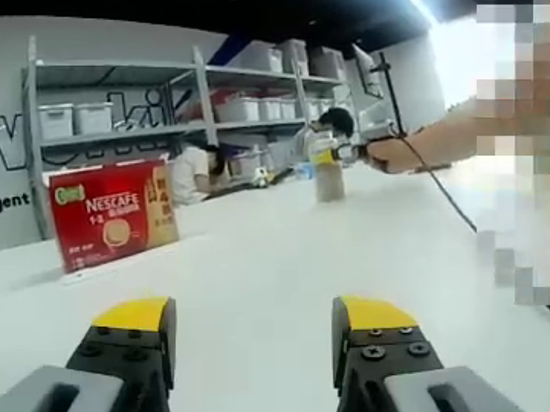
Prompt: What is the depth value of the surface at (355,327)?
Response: 99 millimeters or so.

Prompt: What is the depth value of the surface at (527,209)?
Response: 327 millimeters or so.

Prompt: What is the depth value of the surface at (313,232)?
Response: 521 millimeters or so.

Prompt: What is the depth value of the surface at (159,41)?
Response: 2964 millimeters or so.

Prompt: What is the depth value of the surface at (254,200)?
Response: 1066 millimeters or so.

